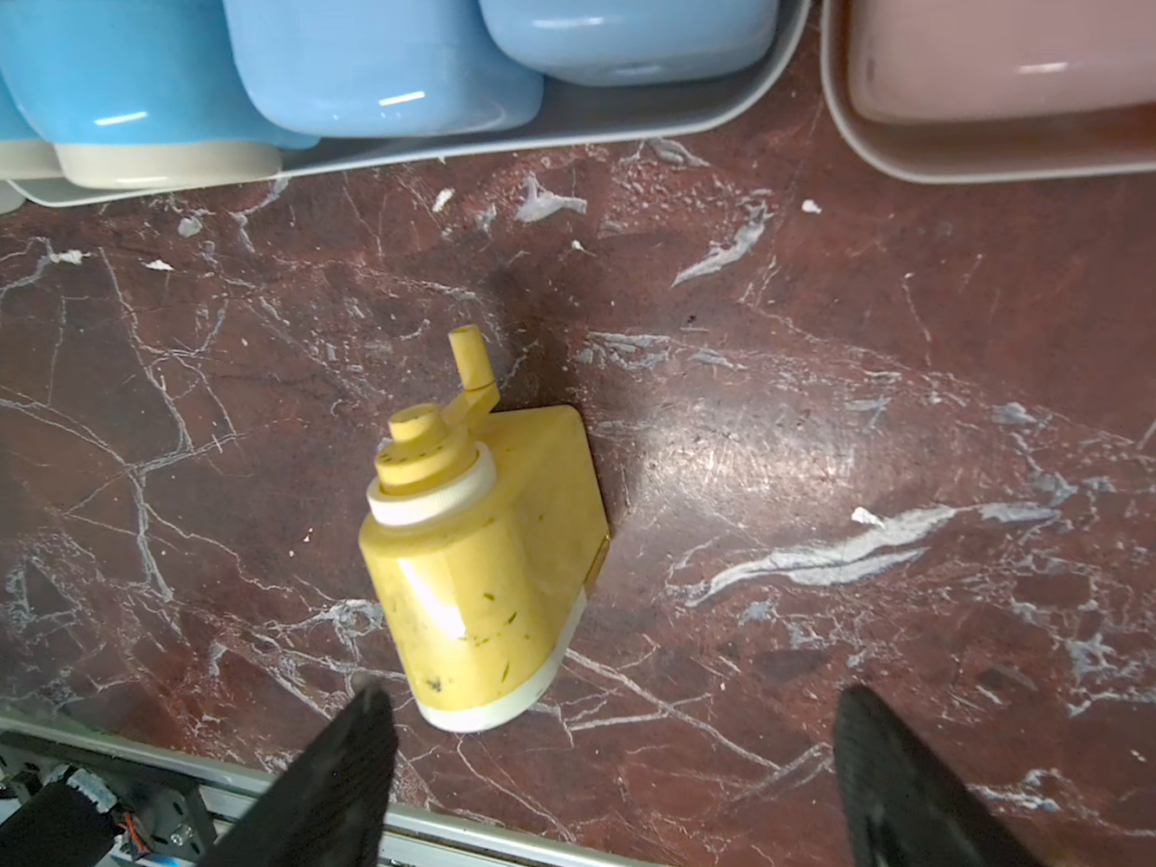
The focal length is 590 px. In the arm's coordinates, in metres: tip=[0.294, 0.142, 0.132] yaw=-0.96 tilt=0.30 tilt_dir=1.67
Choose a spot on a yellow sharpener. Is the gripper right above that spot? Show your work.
Yellow sharpener: pixel (482, 537)
Going straight down, the gripper lands at: (704, 423)
Error right in the image ≈ -0.048 m
Error up in the image ≈ -0.006 m
Image right, in the arm's axes = (cos(yaw), sin(yaw)) = (cos(-0.96), sin(-0.96)) = (0.574, -0.819)
Image up, in the arm's axes = (-sin(yaw), cos(yaw)) = (0.819, 0.574)
Move = error right × image right + error up × image up = -0.048 × (0.574, -0.819) + (-0.006) × (0.819, 0.574) = (-0.032, 0.036) m
Target = tip + move = (0.294, 0.142) + (-0.032, 0.036) = (0.262, 0.178) m
Distance to move = √((-0.032)² + 0.036²) = 0.048 m
Lined up (within 0.02 m)? 0.048 ≥ 0.02, so no
